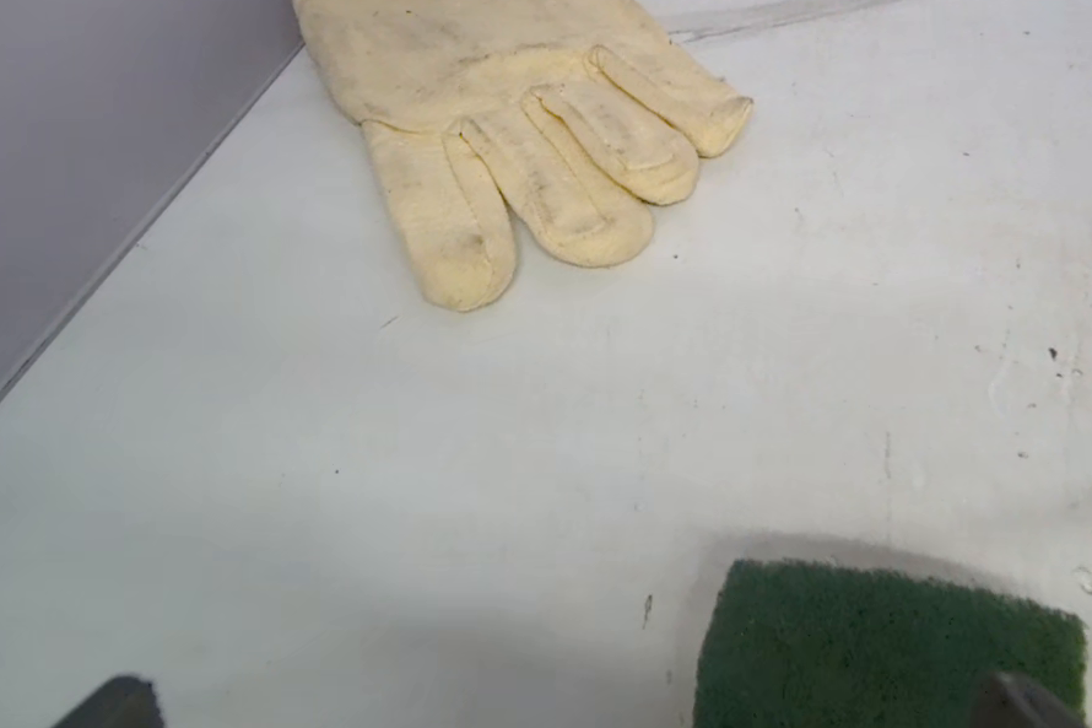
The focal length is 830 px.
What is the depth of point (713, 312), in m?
0.248
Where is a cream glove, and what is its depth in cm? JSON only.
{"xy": [509, 79], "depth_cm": 33.0}
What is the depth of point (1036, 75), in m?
0.312
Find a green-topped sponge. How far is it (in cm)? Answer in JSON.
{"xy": [844, 657], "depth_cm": 15.6}
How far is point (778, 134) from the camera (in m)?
0.304
